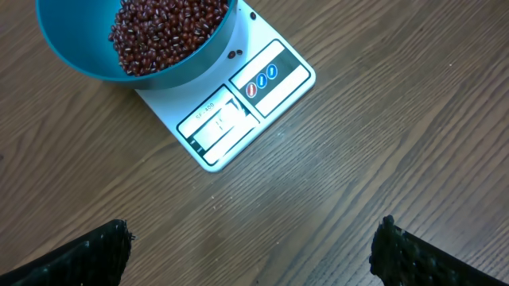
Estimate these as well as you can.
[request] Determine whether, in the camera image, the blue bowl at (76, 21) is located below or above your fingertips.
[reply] The blue bowl at (76, 21) appears above the fingertips in the camera image.
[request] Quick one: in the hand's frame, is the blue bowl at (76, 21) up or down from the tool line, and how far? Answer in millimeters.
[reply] It's 70 mm up in the gripper's frame.
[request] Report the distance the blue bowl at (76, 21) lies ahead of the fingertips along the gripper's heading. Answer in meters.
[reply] The blue bowl at (76, 21): 0.188 m.
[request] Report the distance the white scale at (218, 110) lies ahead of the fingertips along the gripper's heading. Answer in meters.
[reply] The white scale at (218, 110): 0.182 m.
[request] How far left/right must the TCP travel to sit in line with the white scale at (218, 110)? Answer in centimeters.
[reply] 3.8 cm to the left, roughly.
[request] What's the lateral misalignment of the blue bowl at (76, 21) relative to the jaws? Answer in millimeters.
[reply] Roughly 163 mm to the left.
